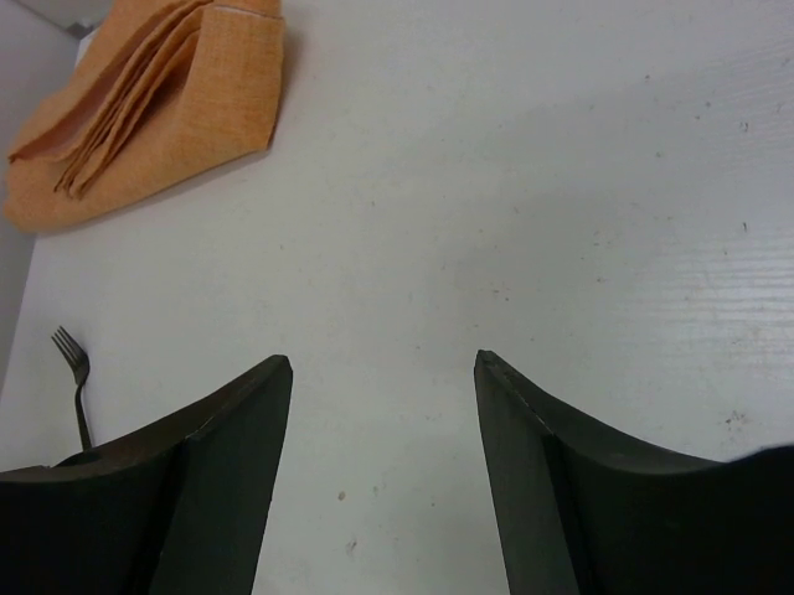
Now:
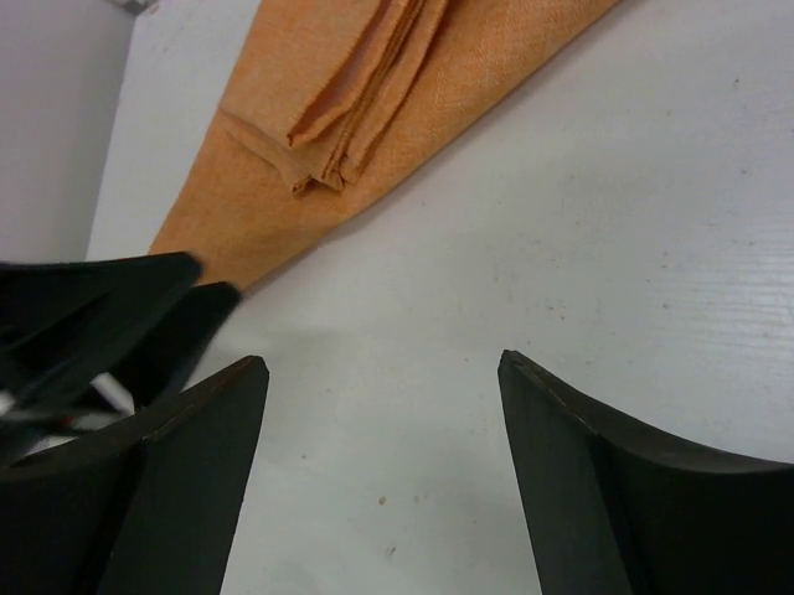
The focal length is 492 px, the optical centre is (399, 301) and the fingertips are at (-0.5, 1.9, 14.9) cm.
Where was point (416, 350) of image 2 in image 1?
[370, 343]
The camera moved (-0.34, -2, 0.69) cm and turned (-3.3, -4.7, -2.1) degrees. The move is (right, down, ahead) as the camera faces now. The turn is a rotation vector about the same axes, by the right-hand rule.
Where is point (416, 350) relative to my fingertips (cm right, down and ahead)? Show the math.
Match in image 1: (370, 343)
Lens distortion: small
Without the rotation = (370, 343) rotated by (3.3, 4.7, 2.1) degrees = (409, 314)
Disparity in y = 314 − 350 = -36 px
Pixels from centre = 314 − 301 = 13 px
Depth = (focal length × move down − pixels from centre × move ahead) / disparity = (492 × (-2) − 13 × 0.69) / (-36) = (-984 − 8.97) / (-36) = -992.97 / (-36) = 27.6 cm
Right of the camera = (x − centre x) × depth / focal length = (416 − 399) × 27.6 / 492 = 1.0 cm
Down from the camera = (y − centre y) × depth / focal length = (350 − 301) × 27.6 / 492 = 2.7 cm
Offset = (right, down, depth) − fingertips = (1.0, 2.7, 27.6) − (-0.5, 1.9, 14.9) = (1.5, 0.8, 12.7) cm
Would the fingertips close on that exact spot? no
